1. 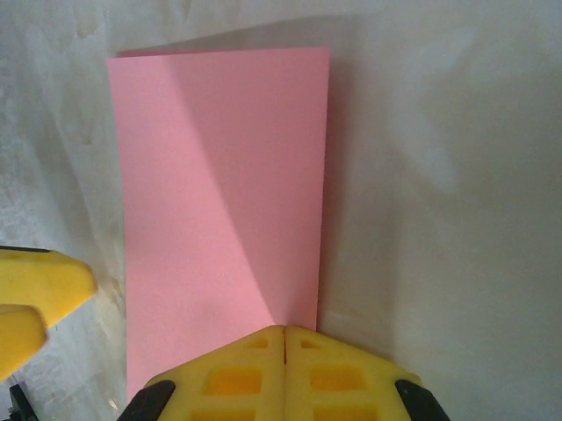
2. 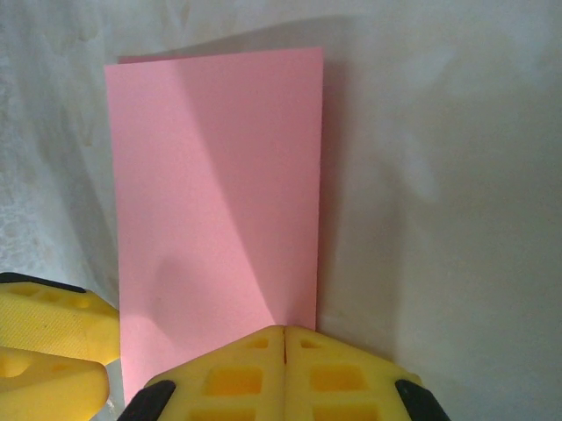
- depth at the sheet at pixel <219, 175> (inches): 4.0
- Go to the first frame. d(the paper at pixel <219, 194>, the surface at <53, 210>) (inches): 6.5
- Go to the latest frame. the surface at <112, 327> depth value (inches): 6.1
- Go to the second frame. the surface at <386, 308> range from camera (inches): 2.9
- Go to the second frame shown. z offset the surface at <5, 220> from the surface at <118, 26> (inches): 7.5
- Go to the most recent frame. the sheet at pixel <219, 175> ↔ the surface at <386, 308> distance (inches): 2.3
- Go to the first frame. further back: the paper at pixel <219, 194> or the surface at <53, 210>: surface at <53, 210>
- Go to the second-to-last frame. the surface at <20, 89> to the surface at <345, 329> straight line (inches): 9.3
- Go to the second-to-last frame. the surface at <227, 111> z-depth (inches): 3.6
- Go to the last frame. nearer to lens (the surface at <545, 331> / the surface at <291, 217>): surface at <545, 331>
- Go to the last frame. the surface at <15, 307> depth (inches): 5.7
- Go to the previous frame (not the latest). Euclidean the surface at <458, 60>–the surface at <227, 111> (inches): 2.2
